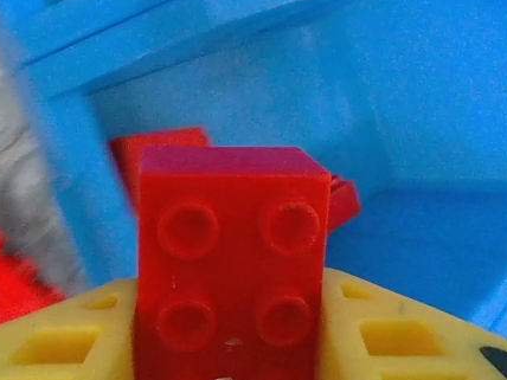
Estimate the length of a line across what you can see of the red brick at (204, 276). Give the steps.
Actual size: about 3.0 cm
Endpoints: (139, 275), (321, 280)
Apparent size = sqrt((321 - 139)^2 + (280 - 275)^2) = 182 px
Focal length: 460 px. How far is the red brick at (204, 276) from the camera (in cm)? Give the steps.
Distance from the camera = focal length * actual size / apparent size = 460 * 3.0 / 182 = 7.6 cm
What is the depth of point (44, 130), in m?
0.156
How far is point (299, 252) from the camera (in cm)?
7.3
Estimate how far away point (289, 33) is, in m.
0.281
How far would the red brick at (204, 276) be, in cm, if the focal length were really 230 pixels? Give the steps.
Distance from the camera = focal length * actual size / apparent size = 230 * 3.0 / 182 = 3.8 cm
